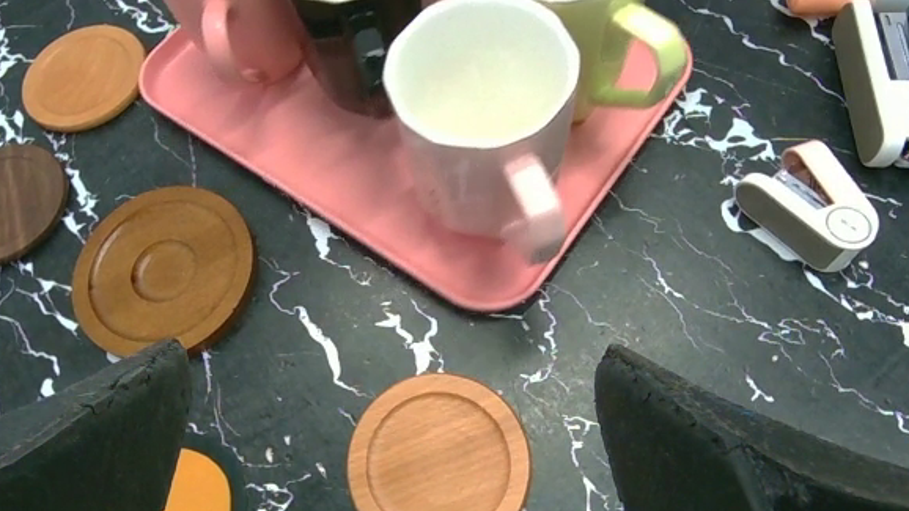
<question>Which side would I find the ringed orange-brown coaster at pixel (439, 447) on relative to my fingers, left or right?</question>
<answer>The lateral correction needed for the ringed orange-brown coaster at pixel (439, 447) is to the right.</answer>
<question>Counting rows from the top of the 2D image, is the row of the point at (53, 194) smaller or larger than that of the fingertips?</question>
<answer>The row number is smaller for the point at (53, 194).</answer>
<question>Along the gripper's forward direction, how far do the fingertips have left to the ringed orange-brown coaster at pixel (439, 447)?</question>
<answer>In the gripper's forward direction, the gap from the tips to the ringed orange-brown coaster at pixel (439, 447) measures 66 mm.</answer>
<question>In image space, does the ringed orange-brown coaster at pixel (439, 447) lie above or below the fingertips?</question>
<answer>The ringed orange-brown coaster at pixel (439, 447) appears below the fingertips in the picture.</answer>
